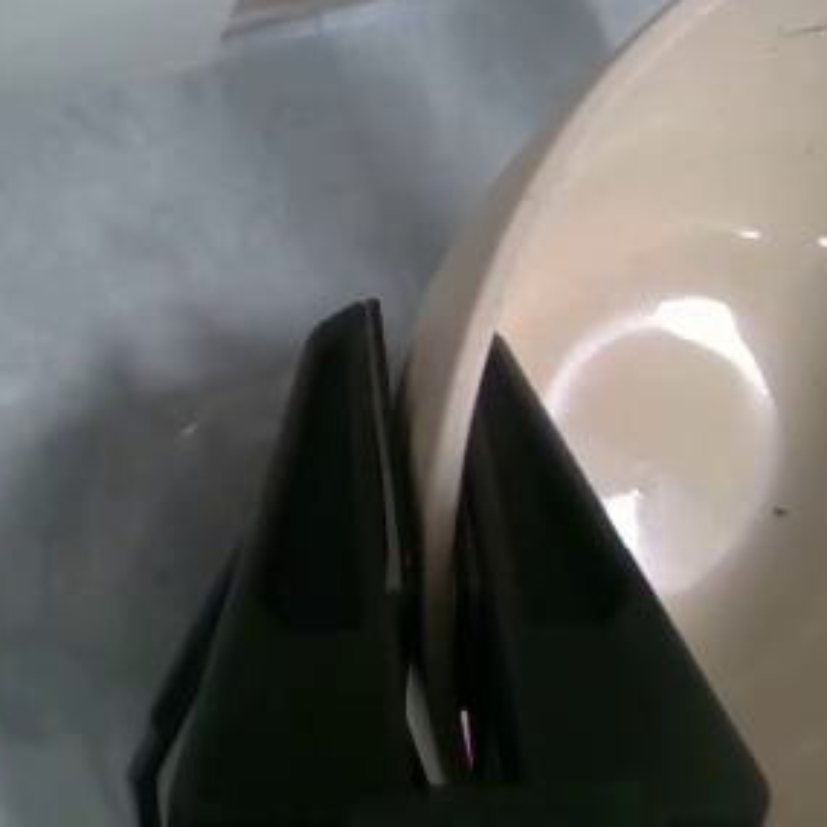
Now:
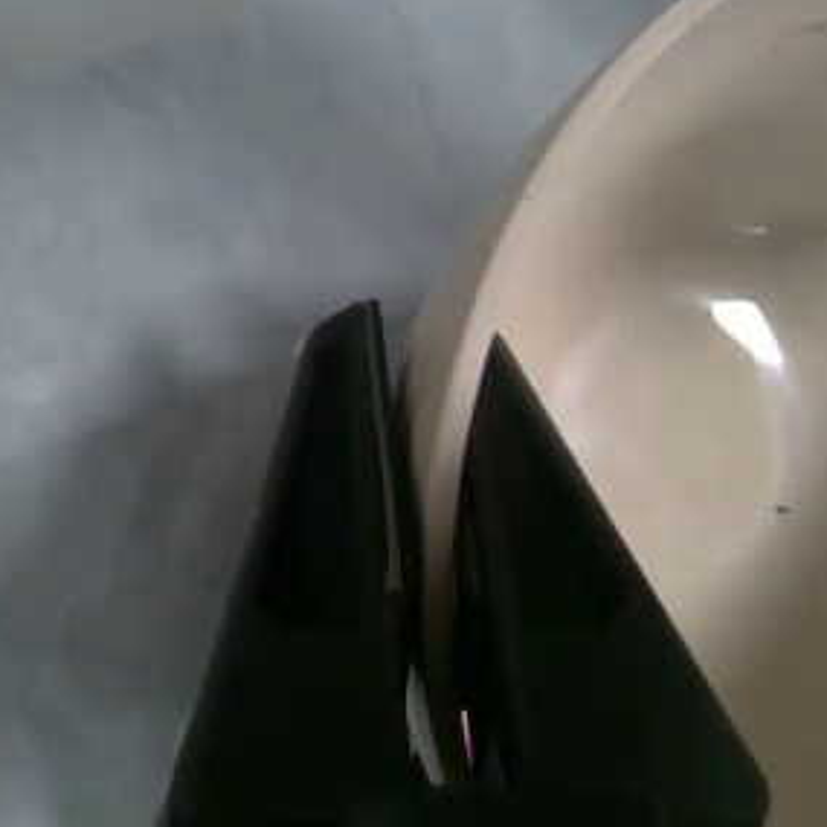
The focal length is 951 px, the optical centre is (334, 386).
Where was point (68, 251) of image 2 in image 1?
[40, 267]
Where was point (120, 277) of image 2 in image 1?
[87, 293]
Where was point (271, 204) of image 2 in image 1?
[225, 233]
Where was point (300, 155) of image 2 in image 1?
[251, 191]
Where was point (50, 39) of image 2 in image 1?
[51, 71]
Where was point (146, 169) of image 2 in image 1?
[114, 197]
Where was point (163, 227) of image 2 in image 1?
[128, 250]
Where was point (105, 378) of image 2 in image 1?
[71, 385]
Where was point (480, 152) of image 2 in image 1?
[407, 195]
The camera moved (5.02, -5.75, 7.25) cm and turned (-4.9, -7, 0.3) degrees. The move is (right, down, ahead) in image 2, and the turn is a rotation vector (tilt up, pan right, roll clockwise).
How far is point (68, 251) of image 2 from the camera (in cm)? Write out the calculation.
In image 1: (40, 267)
Lens distortion: small
Without the rotation = (40, 267) rotated by (4.9, 7, -0.3) degrees = (159, 189)
Disparity in x = 159 − 68 = 91 px
Pixels from centre = 159 − 334 = -175 px
Depth = (focal length × move right − pixels from centre × move ahead) ÷ disparity = (951 × 5.02 − (-175) × 7.25) ÷ 91 = (4774.02 − (-1268.75)) ÷ 91 = 6042.77 ÷ 91 = 66.4 cm
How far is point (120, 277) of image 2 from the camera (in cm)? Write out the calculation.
In image 1: (87, 293)
Lens distortion: small
Without the rotation = (87, 293) rotated by (4.9, 7, -0.3) degrees = (205, 214)
Disparity in x = 205 − 120 = 85 px
Pixels from centre = 205 − 334 = -129 px
Depth = (focal length × move right − pixels from centre × move ahead) ÷ disparity = (951 × 5.02 − (-129) × 7.25) ÷ 85 = (4774.02 − (-935.25)) ÷ 85 = 5709.27 ÷ 85 = 67.2 cm
